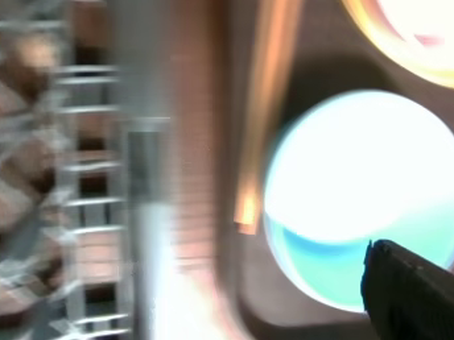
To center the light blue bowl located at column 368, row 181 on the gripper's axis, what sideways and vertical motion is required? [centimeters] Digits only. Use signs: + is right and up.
(12.9, -9.1)
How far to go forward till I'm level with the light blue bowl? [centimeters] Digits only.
16.2
